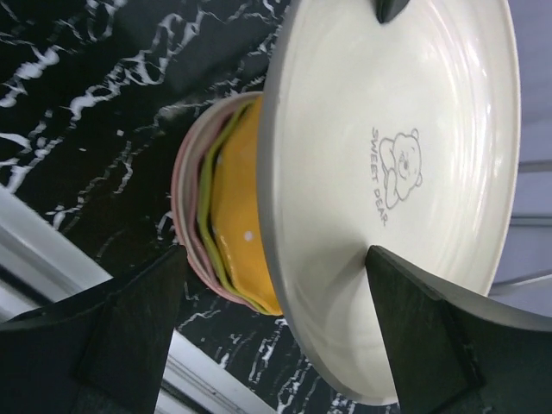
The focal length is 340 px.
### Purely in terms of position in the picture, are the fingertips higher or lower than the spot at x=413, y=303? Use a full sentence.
The fingertips are higher in the picture.

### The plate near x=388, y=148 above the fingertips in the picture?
Yes.

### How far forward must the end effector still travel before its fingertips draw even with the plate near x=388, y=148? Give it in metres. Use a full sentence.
Looking down the gripper's axis, the fingertips are behind the plate near x=388, y=148 by 0.038 m.

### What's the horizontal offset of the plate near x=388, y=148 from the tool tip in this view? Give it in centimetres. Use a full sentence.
Measured sideways from the fingers, the position of the plate near x=388, y=148 is 5.1 cm to the right.

